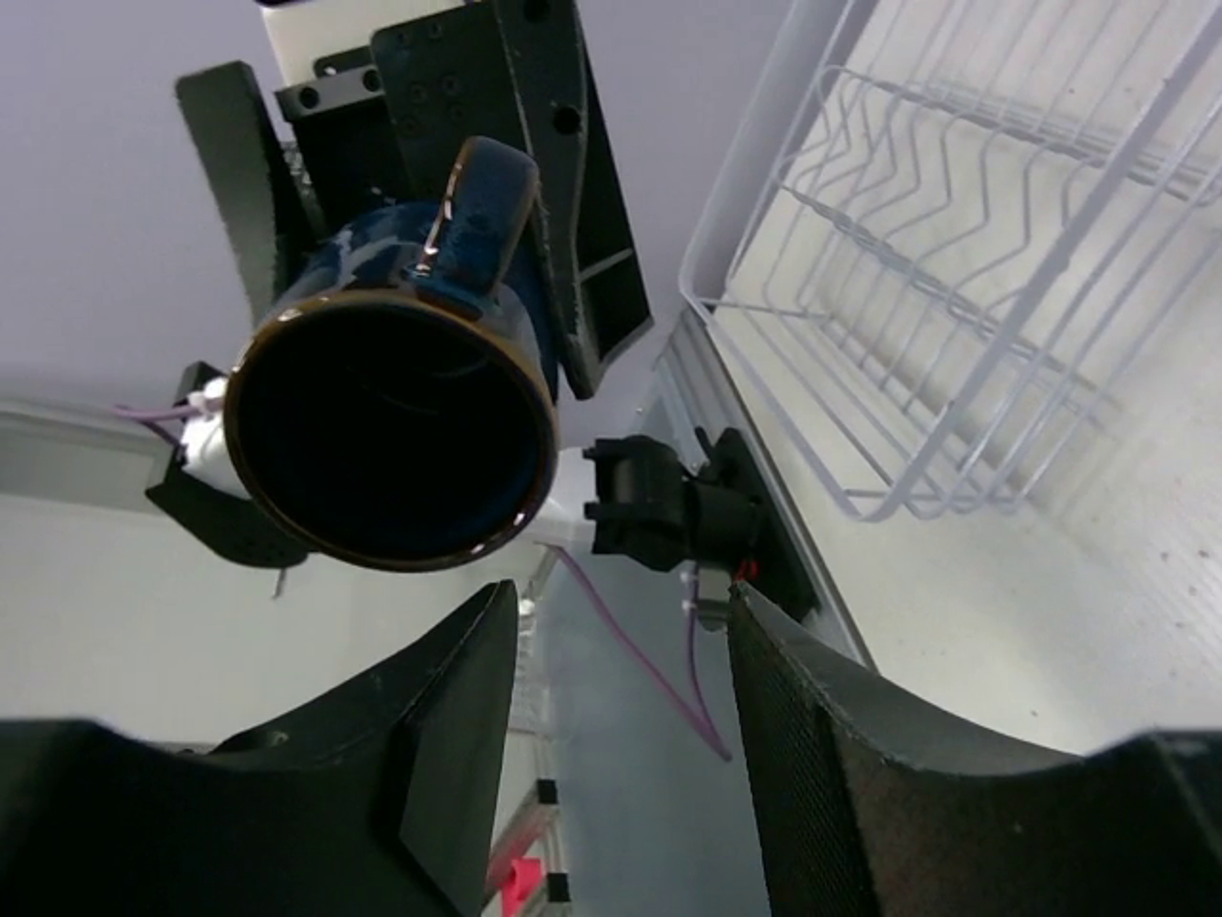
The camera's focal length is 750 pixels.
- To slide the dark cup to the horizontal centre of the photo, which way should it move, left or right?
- right
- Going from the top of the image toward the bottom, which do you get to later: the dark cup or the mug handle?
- the dark cup
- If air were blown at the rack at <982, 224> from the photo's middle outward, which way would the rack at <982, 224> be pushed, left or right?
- right
